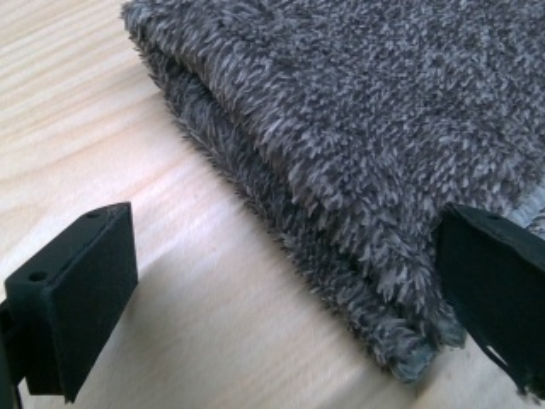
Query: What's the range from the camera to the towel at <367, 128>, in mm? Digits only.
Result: 94
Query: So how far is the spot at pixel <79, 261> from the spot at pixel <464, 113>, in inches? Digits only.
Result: 3.9
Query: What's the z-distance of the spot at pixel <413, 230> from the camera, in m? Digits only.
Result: 0.087
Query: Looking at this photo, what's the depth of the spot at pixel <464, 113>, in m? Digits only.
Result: 0.102
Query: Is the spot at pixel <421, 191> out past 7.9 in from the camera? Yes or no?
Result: No
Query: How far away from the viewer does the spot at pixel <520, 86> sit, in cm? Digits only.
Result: 10.7
